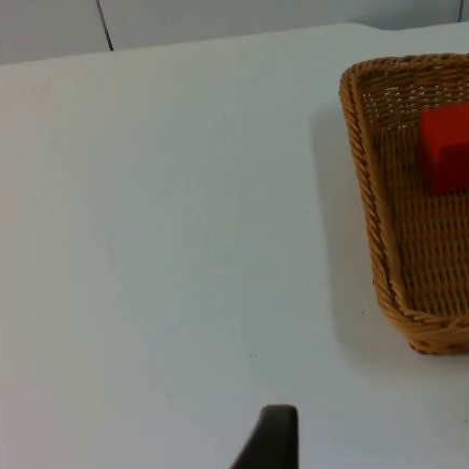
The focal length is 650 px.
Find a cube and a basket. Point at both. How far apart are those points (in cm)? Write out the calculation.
Cube: at (462, 146), depth ≈ 49.4 cm
Basket: at (371, 214), depth ≈ 45.2 cm
Offset in the image plane ≈ 9.1 cm
Depth offset = 49.4 - 45.2 = 4.2 cm
Distance = √(offset in the image plane² + depth offset²) = √(9.1² + 4.2²) = 10.0 cm
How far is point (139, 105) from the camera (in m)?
0.65
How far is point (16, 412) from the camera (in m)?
0.43
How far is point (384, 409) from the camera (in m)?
0.43
